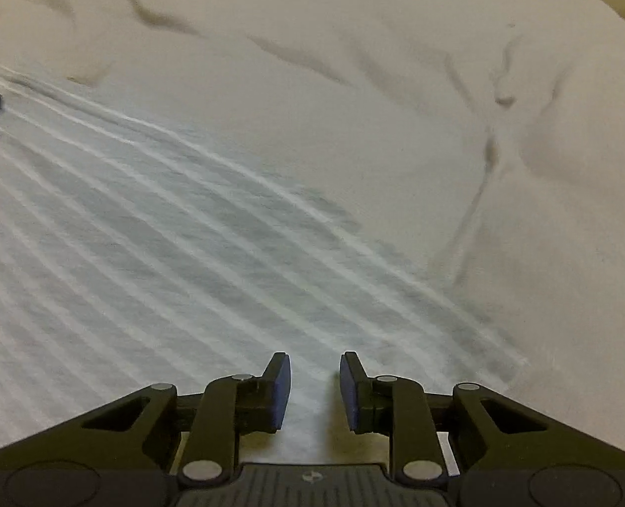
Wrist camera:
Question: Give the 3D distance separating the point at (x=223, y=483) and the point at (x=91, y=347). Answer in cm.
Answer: Roughly 16.7 centimeters.

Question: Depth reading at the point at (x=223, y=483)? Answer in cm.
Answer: Estimated at 5.2 centimeters.

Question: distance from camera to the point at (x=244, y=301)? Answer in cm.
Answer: 19.6 centimeters or so.

